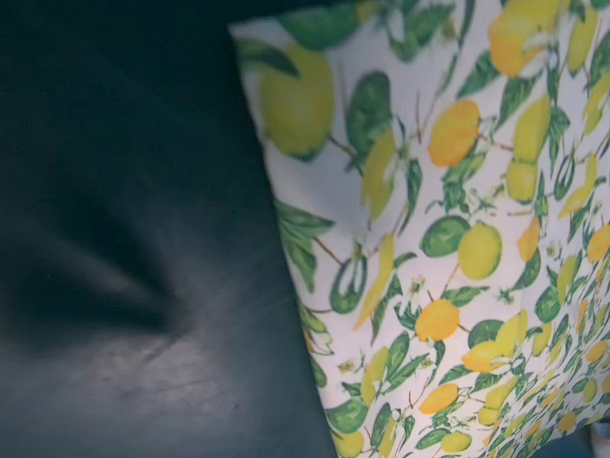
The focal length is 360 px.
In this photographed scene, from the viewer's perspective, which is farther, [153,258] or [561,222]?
[561,222]

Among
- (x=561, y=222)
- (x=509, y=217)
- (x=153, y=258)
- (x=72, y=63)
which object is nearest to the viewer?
(x=72, y=63)

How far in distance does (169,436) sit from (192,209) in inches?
2.98

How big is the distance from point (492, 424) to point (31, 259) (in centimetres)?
27.8

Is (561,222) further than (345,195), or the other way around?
(561,222)

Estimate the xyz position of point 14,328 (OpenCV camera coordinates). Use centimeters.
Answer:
(-6.6, 2.2, 9.1)

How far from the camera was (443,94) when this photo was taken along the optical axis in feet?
0.376

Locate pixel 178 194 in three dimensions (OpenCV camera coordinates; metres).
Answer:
(-0.031, -0.008, 0.095)

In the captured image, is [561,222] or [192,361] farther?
[561,222]

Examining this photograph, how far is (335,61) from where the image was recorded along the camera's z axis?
95mm

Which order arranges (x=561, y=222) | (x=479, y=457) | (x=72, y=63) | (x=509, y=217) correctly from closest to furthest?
1. (x=72, y=63)
2. (x=509, y=217)
3. (x=561, y=222)
4. (x=479, y=457)

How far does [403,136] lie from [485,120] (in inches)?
1.49

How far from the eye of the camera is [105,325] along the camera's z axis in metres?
0.100

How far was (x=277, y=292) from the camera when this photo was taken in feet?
0.394

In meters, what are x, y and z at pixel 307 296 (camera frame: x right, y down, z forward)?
(0.001, 0.021, 0.115)

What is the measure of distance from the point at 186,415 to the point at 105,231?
66mm

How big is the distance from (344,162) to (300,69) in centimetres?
2.6

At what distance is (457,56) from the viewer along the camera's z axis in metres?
0.112

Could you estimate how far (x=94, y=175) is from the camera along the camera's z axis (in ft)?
0.280

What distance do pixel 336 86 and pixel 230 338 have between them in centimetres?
7.8

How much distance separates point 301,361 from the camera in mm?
139

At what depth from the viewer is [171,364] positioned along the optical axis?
113 millimetres

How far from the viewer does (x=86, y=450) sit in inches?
4.39
